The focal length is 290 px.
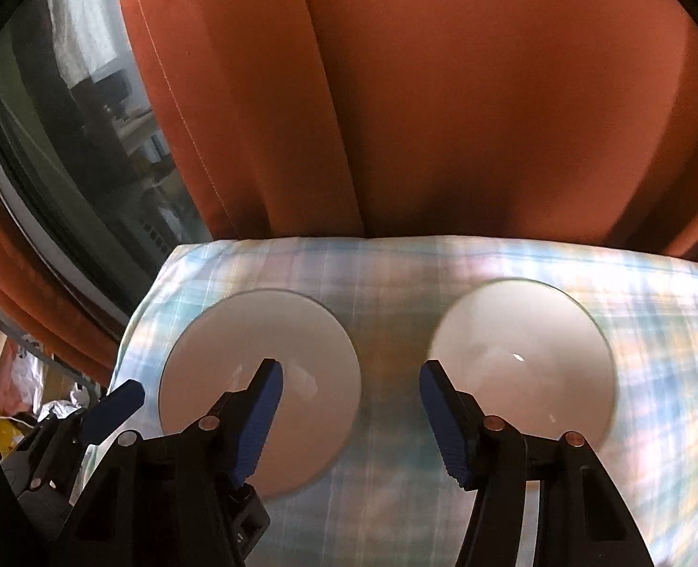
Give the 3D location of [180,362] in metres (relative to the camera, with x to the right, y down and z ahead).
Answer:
(-0.106, 0.049, 0.157)

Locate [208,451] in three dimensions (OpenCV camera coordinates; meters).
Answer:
(-0.038, 0.044, 0.062)

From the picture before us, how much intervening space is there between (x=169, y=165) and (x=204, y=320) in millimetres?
1713

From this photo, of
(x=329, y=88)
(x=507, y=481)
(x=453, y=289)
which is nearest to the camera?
(x=507, y=481)

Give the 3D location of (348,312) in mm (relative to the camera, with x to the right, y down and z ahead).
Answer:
(-1, 23, 239)

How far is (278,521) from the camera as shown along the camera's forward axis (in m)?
0.15

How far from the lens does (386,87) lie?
16.6 centimetres

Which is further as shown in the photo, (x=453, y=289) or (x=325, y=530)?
(x=453, y=289)

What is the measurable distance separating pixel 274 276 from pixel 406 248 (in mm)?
125

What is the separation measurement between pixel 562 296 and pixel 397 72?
0.590ft

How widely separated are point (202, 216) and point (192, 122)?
0.13 meters

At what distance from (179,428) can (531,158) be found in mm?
323

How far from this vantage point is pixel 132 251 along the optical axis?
0.95 meters

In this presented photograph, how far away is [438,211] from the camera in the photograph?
26.3cm

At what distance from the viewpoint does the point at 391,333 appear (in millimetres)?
223

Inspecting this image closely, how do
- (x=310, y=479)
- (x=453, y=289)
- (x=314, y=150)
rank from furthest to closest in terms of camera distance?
1. (x=453, y=289)
2. (x=314, y=150)
3. (x=310, y=479)

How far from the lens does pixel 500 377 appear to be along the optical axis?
17.0cm

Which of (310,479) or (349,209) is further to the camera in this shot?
(349,209)

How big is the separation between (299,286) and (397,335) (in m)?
0.10

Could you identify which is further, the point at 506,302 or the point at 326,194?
the point at 326,194

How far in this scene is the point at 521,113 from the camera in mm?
166

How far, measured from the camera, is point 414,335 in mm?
219

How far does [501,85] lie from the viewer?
15.0 centimetres
